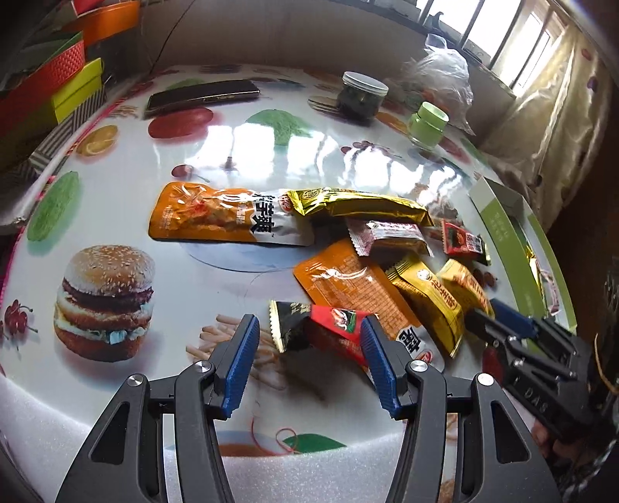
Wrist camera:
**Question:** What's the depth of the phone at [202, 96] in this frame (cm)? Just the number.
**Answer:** 24.1

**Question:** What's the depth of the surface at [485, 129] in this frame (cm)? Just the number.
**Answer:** 54.8

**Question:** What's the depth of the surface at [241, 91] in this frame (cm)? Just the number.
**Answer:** 26.4

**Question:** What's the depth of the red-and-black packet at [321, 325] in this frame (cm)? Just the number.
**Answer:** 11.7

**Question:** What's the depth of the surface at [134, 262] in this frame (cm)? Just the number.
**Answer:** 13.1

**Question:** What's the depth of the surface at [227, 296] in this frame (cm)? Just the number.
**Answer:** 13.7

